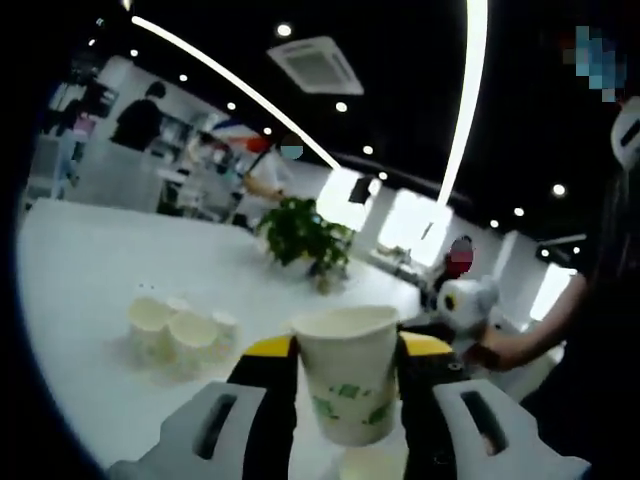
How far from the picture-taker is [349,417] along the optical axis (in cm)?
8.6

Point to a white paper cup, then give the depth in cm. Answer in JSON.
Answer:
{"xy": [347, 380], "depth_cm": 8.6}

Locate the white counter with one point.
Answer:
[90, 270]

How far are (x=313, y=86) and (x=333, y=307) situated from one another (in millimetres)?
2678

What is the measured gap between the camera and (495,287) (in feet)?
0.72

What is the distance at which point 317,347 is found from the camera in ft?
0.30

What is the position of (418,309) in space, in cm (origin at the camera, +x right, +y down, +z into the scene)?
(45.3, 37.7, 117.6)

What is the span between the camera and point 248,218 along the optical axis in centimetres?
135.8

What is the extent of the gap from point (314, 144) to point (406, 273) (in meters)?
3.83

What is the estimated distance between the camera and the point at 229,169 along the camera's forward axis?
356.3cm

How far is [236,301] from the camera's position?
48.6 centimetres

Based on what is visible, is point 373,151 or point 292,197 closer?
point 292,197

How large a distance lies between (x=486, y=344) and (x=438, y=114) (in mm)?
3127

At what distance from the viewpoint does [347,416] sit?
86mm

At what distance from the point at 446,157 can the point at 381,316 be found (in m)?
4.13

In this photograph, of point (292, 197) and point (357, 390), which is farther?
point (292, 197)

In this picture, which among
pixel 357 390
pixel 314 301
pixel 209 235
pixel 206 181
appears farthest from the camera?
pixel 206 181

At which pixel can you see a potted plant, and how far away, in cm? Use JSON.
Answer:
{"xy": [305, 238], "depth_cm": 74.8}

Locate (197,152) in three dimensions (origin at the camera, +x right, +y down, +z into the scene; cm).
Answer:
(-295.8, -190.9, 329.3)

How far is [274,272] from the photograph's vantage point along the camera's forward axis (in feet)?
2.66
